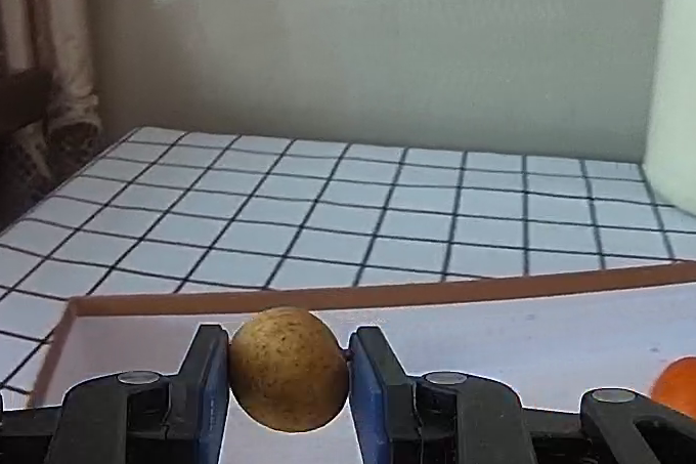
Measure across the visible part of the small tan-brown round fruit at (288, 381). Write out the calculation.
True span ≈ 2.3 cm
Edges: (288, 307), (288, 431)
Apparent span = 431 − 307 = 124 px
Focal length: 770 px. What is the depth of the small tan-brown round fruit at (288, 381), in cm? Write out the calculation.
Depth = focal length × true span / apparent span = 770 × 2.3 / 124 = 14.3 cm
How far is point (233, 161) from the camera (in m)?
0.60
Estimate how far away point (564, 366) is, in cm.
32.8
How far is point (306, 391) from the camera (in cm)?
13.0
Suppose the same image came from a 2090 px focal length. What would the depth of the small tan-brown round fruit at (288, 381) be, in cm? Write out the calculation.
Depth = focal length × true span / apparent span = 2090 × 2.3 / 124 = 38.8 cm
